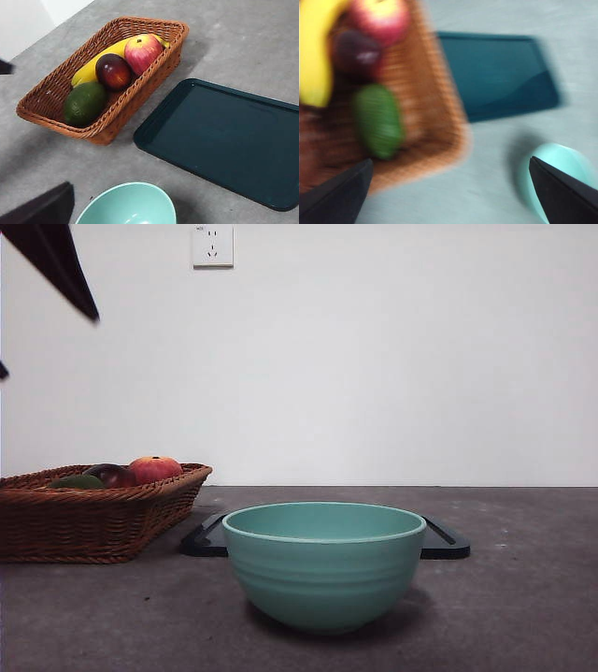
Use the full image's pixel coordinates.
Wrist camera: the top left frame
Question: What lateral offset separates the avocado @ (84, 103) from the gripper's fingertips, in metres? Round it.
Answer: 0.18m to the left

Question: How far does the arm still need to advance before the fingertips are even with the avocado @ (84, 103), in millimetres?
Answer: About 398mm

